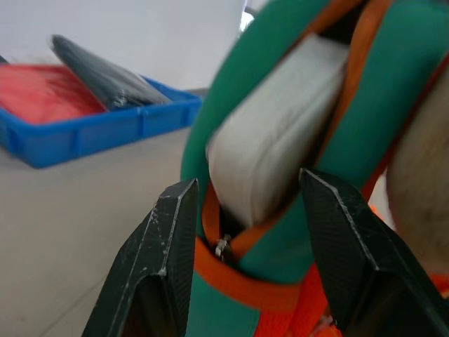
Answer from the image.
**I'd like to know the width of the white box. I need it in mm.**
29

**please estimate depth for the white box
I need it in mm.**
92

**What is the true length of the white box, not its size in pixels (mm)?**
72

